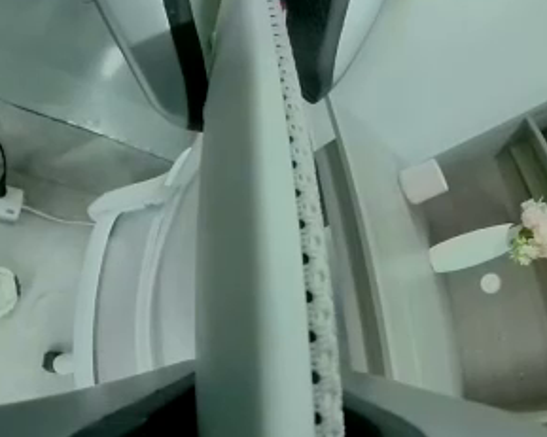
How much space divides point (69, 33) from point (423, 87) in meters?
1.08

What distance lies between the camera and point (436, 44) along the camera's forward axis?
0.84m

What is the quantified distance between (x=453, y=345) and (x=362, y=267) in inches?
15.01

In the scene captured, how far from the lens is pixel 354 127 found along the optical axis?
1.848 ft

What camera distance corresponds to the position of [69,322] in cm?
61.7

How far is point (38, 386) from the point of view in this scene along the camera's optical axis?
0.50 meters

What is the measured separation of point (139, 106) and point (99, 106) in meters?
0.11

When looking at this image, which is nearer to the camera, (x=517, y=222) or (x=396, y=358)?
(x=396, y=358)

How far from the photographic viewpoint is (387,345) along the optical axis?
348 millimetres

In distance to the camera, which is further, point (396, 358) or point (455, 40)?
point (455, 40)

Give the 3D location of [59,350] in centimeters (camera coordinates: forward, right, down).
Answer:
(57.4, -53.7, 33.5)

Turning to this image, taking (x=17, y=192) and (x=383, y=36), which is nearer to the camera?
(x=17, y=192)

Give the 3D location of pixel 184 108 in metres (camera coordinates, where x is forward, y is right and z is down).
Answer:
(0.095, -0.031, -0.039)

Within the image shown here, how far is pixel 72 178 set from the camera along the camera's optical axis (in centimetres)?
69.9

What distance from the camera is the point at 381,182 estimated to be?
1.797 feet

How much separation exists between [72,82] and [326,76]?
74.4 cm

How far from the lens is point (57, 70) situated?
54.6cm
